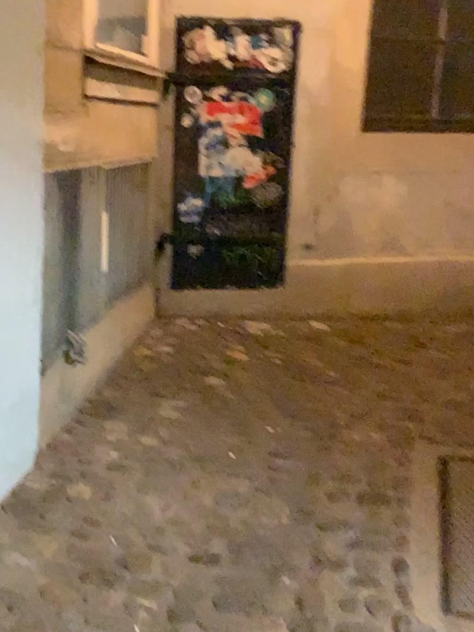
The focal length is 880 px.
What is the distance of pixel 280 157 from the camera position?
166 inches

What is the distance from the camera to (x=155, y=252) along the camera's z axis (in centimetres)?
406

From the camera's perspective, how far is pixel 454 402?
3544 mm

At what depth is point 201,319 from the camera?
424 cm

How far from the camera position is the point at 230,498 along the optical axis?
268 centimetres

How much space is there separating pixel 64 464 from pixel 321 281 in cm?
201

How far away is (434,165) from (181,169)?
50.1 inches

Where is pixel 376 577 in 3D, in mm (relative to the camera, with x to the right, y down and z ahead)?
(358, 674, 2305)

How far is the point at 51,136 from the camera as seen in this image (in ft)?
8.48

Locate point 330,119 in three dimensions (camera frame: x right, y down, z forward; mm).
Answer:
(444, -937, 4236)

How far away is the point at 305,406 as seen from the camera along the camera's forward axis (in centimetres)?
343

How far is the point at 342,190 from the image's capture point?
4.33m

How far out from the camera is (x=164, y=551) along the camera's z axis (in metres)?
2.36

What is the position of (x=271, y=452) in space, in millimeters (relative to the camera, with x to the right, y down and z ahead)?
(119, 465, 3016)
